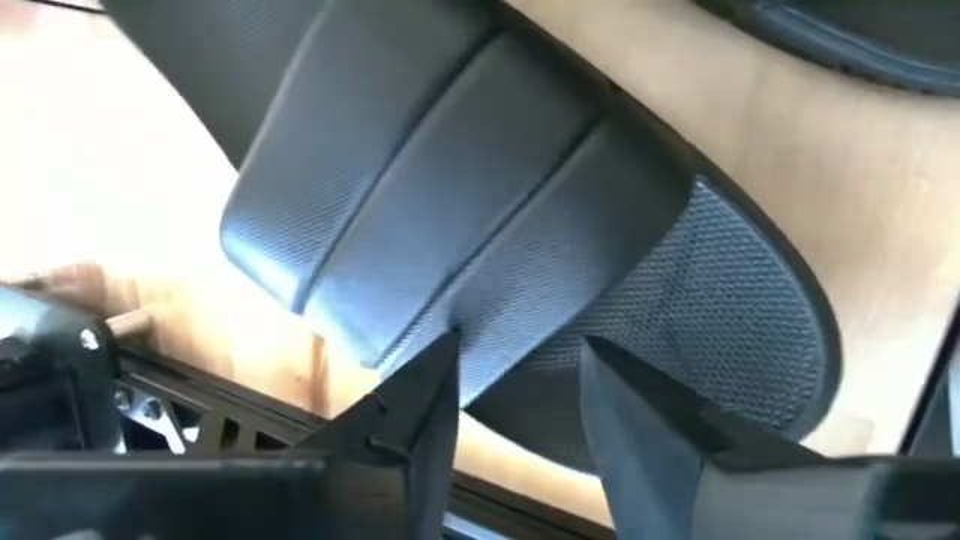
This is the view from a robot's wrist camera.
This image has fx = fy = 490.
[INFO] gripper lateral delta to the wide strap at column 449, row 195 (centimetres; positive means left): 2
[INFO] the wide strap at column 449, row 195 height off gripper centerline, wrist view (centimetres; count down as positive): -3
